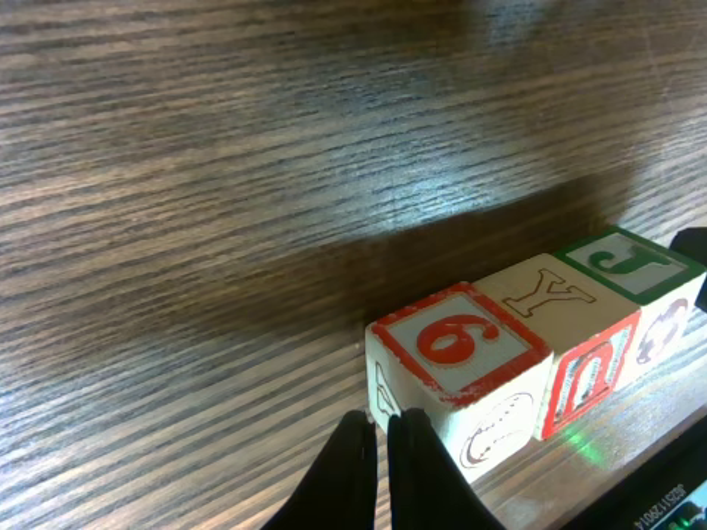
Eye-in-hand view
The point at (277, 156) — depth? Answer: 3.2 inches
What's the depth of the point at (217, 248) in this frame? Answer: 3.3 inches
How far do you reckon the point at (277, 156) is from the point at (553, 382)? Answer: 2.8 inches
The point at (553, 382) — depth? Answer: 3.8 inches
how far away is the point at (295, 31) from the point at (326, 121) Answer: 0.6 inches
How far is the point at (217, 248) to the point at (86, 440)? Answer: 1.7 inches
